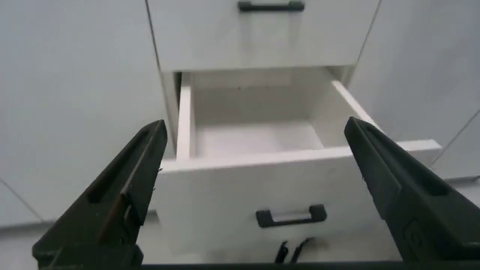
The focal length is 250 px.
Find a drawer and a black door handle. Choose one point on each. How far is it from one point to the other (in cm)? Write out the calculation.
Drawer: pixel (211, 37), depth ≈ 41.3 cm
Black door handle: pixel (317, 211), depth ≈ 36.3 cm
Difference in the image plane ≈ 32.4 cm
Depth difference = 41.3 - 36.3 = 5.0 cm
Straight-line distance = √(difference in the image plane² + depth difference²) = √(32.4² + 5.0²) = 32.8 cm
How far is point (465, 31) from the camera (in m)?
0.507
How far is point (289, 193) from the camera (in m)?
0.329
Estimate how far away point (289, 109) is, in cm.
67.7
